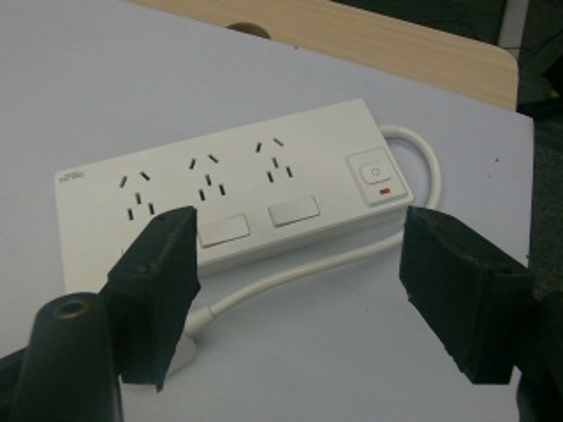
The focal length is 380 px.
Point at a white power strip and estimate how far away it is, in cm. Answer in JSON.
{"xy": [245, 189], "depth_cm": 23.6}
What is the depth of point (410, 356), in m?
0.222
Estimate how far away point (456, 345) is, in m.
0.077
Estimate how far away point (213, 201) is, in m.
0.232
